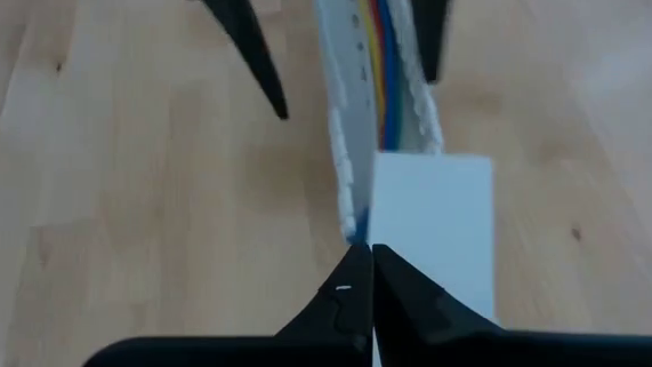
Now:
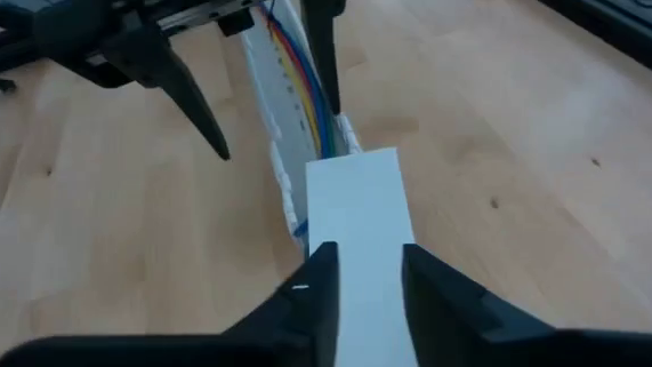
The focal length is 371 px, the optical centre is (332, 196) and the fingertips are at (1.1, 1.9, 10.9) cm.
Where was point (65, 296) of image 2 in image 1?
[75, 230]
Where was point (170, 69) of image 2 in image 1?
out of view
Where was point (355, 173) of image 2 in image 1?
[436, 179]
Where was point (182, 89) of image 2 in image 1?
[244, 27]
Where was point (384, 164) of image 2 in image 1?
[473, 176]
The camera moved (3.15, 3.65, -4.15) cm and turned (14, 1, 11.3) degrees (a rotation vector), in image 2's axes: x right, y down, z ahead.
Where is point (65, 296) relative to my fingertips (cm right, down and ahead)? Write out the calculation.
In image 1: (75, 230)
Lens distortion: small
With the camera's turn undone = (75, 230) rotated by (-14, -1, -11.3) degrees = (68, 382)
Shift in y = 382 - 296 = 86 px
Pixels from centre = 382 - 196 = 186 px
Depth = (focal length × move down - pixels from centre × move ahead) / shift = (371 × 3.65 - 186 × (-4.15)) / 86 = (1354.15 - (-771.9)) / 86 = 2126.05 / 86 = 24.7 cm
Right of the camera ≈ -18.0 cm
Down from the camera ≈ 6.8 cm
Offset = (right, down, depth) - fingertips = (-18.0, 6.8, 24.7) - (1.1, 1.9, 10.9) = (-19.1, 4.9, 13.8) cm
Between the fingers? no
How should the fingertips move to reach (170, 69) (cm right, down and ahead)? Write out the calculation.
In image 1: out of view, so can't triangulate
Depth ≈ 20.2 cm
Right of the camera = (x - centre x) × depth / focal length = (170 - 332) × 20.2 / 371 = -8.8 cm
Down from the camera = (y - centre y) × depth / focal length = (69 - 196) × 20.2 / 371 = -6.9 cm
Offset = (right, down, depth) - fingertips = (-8.8, -6.9, 20.2) - (1.1, 1.9, 10.9) = (-9.9, -8.8, 9.3) cm
Between the fingers? no
